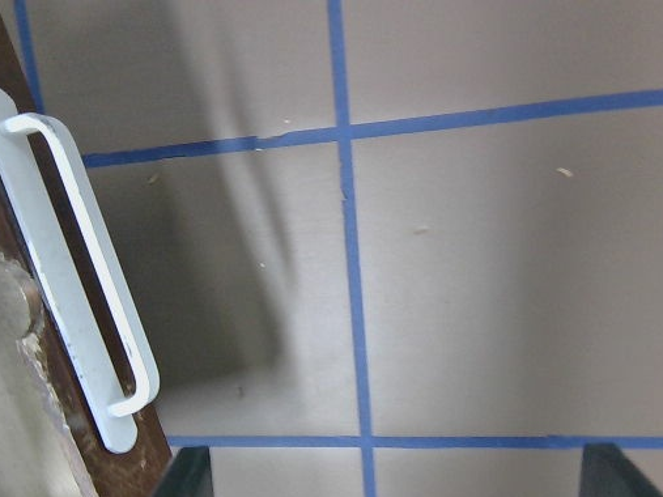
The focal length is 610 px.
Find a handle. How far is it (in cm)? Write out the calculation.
Pixel: (7, 127)
Opposite edges: (21, 114), (135, 427)
Apparent span = √((135 - 21)² + (427 - 114)²) = 333 px
Real span ≈ 17.0 cm
Depth = focal length × real span / apparent span = 610 × 17.0 / 333 = 31.1 cm
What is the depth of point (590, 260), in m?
0.401
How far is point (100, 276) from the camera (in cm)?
30.9
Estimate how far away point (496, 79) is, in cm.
38.4
